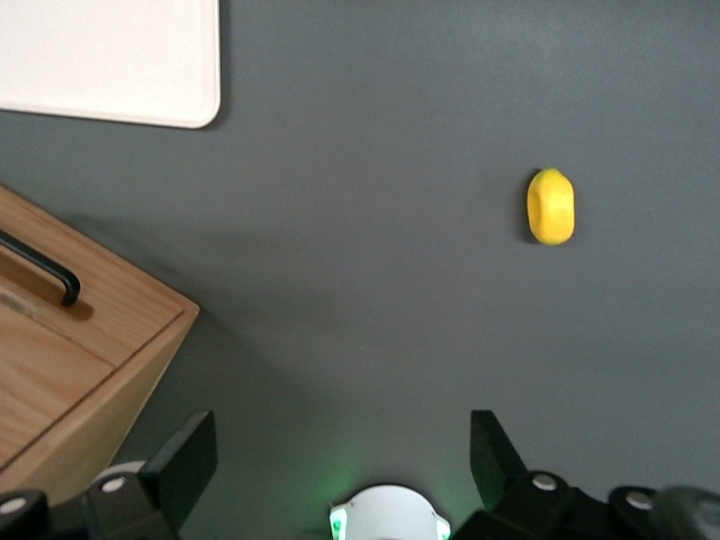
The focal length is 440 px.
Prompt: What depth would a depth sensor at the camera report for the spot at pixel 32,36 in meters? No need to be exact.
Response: 0.47 metres

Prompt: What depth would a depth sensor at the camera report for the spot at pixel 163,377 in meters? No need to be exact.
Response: 0.60 metres

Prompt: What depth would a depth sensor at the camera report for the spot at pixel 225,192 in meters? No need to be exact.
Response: 0.51 metres

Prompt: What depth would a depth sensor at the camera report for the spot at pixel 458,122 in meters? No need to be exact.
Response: 0.48 metres

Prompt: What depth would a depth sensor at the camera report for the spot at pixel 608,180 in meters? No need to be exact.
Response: 0.49 metres

